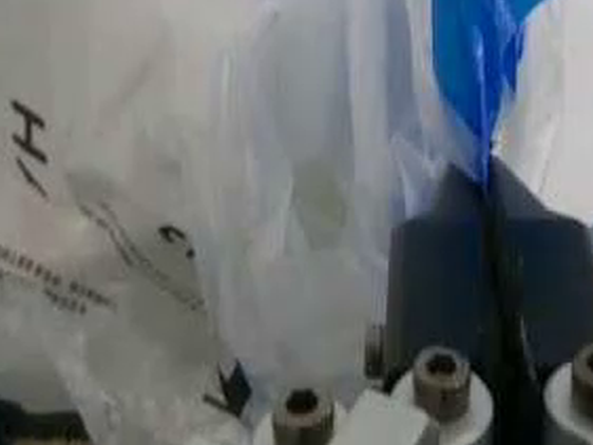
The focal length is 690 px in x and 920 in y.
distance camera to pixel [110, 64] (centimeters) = 29.4
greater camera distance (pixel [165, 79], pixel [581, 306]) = pixel [165, 79]
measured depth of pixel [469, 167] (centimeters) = 12.7
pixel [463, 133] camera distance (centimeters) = 12.7
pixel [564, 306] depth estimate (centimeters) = 9.6
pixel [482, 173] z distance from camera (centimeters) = 12.4
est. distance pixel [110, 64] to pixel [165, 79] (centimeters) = 2.4
